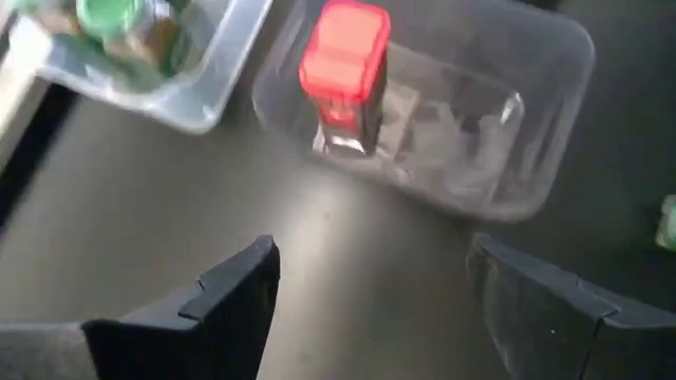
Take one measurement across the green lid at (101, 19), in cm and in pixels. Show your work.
Actual span ≈ 3.4 cm
Endpoints: (79, 19), (135, 19)
Span in pixels = 135 - 79 = 56 px
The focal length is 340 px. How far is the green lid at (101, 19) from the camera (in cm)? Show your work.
Depth = focal length × actual span / span in pixels = 340 × 3.4 / 56 = 20.6 cm
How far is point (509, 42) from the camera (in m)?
0.252
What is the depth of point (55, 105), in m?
0.335
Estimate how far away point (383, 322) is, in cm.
27.4
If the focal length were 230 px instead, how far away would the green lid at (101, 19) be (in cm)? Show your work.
Depth = focal length × actual span / span in pixels = 230 × 3.4 / 56 = 14.0 cm
